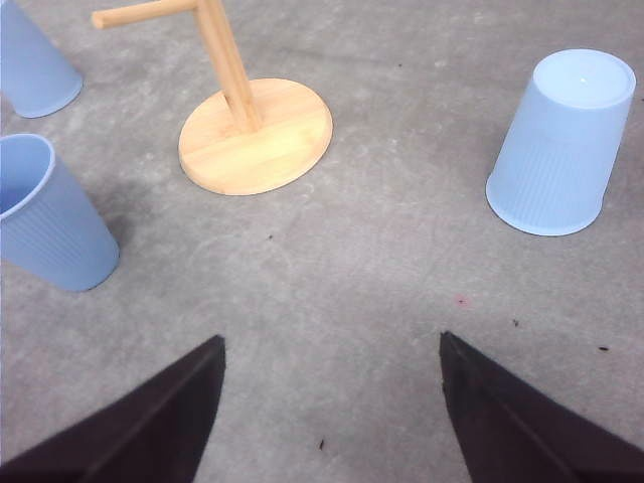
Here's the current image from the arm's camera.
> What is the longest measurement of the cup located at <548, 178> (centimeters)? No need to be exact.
It measures roughly 13 cm.
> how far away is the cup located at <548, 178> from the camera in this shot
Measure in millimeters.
Estimated at 302 mm.
